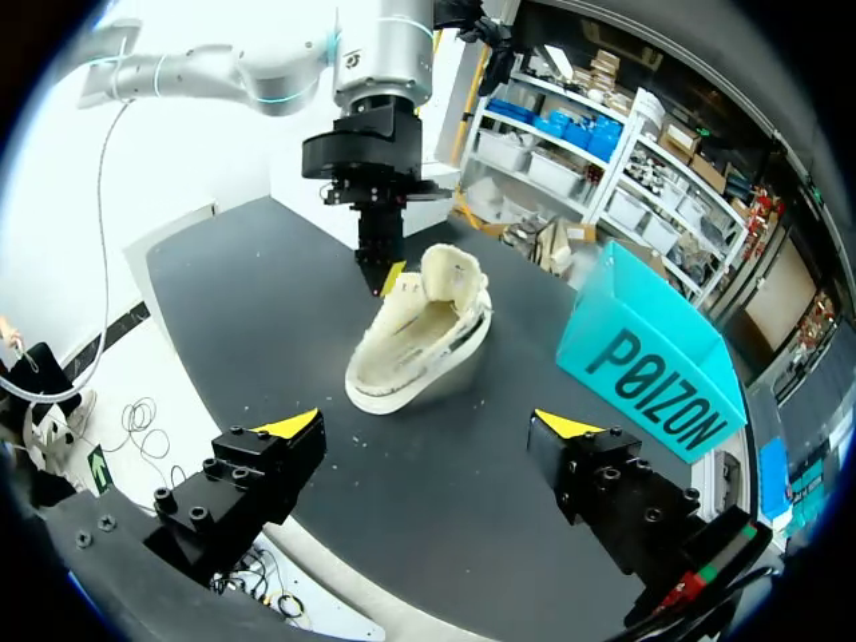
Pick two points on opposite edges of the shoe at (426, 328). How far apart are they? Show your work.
Real size ≈ 21.4 cm
Opposite edges: (372, 413), (473, 257)
Apparent size = √((473 - 372)² + (413 - 257)²) = 186 px
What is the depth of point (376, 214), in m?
0.248
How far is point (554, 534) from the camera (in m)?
0.233
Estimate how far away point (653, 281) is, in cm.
48.2
